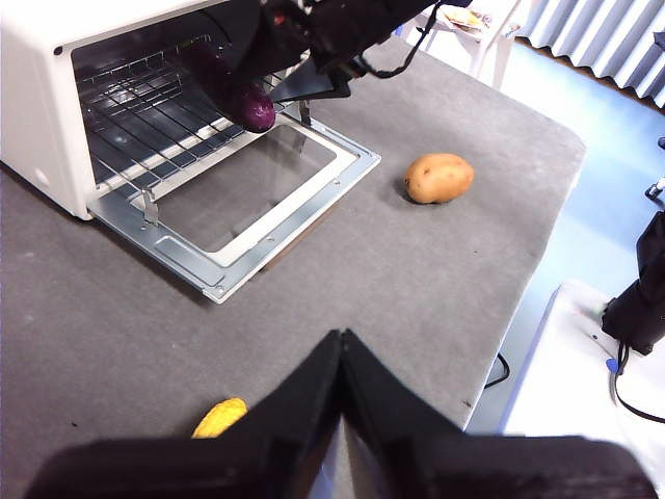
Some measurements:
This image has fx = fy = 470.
What's the depth to the oven at x=43, y=114?
14.4 inches.
What depth would a depth sensor at the camera report for point x=642, y=278?
18.8 inches.
At what distance from the camera does the potato at x=439, y=178 appear?
22.8 inches.
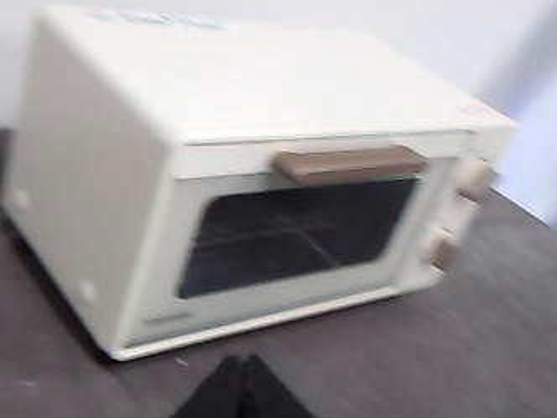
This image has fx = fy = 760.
What's the depth to the oven at x=264, y=177?
19.7 inches.
What depth would a depth sensor at the camera report for point x=499, y=7?
48.8 inches.
At what distance from the camera does point x=17, y=42 appear?
30.3 inches.
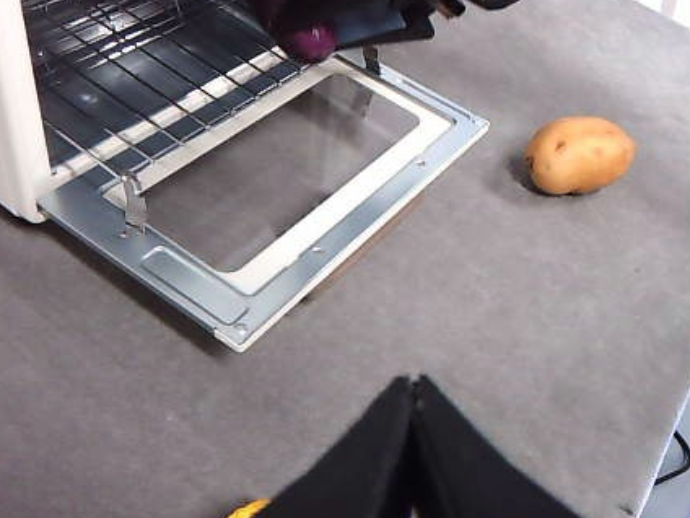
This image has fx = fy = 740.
What's the depth to the potato at x=583, y=155?
22.3 inches.
What depth would a depth sensor at the camera report for point x=246, y=79?
22.4 inches.
At what distance from the camera does point x=532, y=176 appear?
23.2 inches.
